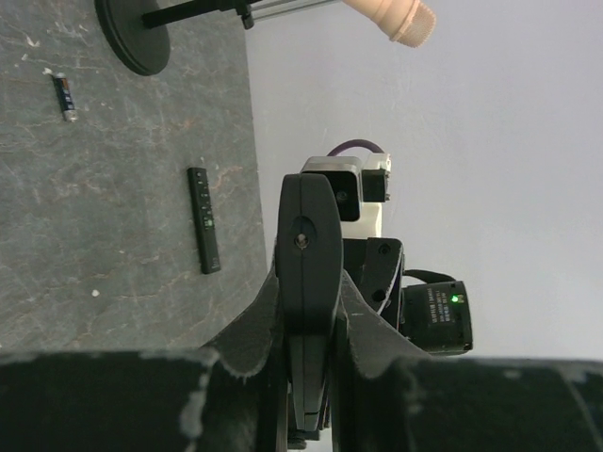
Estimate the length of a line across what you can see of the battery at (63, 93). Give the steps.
Real span ≈ 4.3 cm
Edges: (58, 74), (72, 122)
Span in pixels = √((72 − 58)² + (122 − 74)²) = 50 px
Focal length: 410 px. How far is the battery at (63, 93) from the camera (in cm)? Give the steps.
Distance = focal length × real span ÷ span in pixels = 410 × 4.3 ÷ 50 = 35.3 cm
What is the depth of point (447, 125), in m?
0.811
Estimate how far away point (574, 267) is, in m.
0.755
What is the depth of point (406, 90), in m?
0.830
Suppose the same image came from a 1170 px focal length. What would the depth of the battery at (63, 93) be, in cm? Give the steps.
Distance = focal length × real span ÷ span in pixels = 1170 × 4.3 ÷ 50 = 100.6 cm
